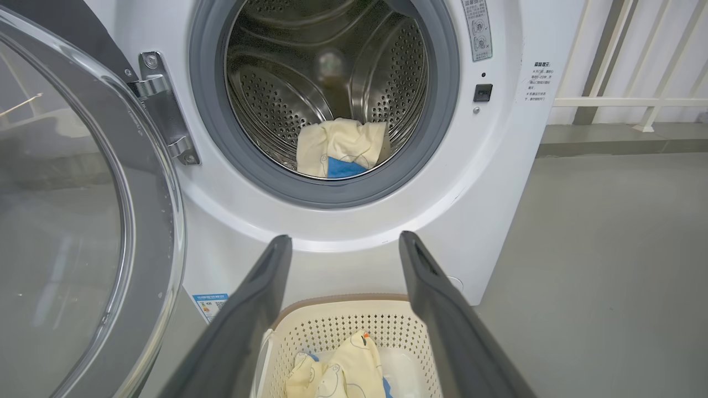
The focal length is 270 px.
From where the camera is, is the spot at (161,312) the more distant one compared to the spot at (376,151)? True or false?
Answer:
False.
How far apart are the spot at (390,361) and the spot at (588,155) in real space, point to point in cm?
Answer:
136.2
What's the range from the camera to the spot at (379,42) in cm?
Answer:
55.6
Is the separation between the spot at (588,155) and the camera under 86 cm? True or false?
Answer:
False.
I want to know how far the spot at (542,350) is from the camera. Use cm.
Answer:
48.0
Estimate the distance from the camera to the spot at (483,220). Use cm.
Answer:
42.1
